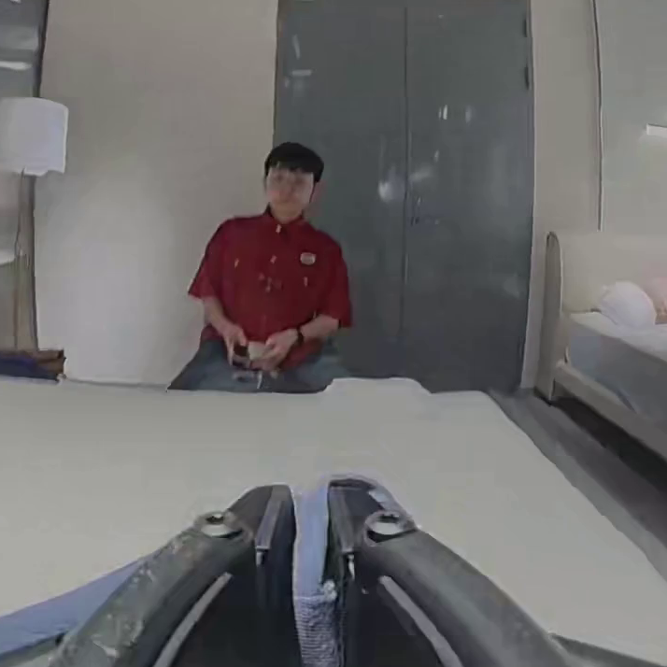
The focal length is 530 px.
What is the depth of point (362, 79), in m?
2.743
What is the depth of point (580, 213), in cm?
279.0
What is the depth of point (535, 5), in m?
2.685
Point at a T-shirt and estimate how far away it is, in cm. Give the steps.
Position in the image: (276, 274)
Edges: (189, 289), (344, 260)
Span in pixels = sqrt((344 - 189)^2 + (289 - 260)^2) = 158 px
Actual span ≈ 53.9 cm
Depth = focal length * actual span / span in pixels = 530 * 53.9 / 158 = 180.8 cm
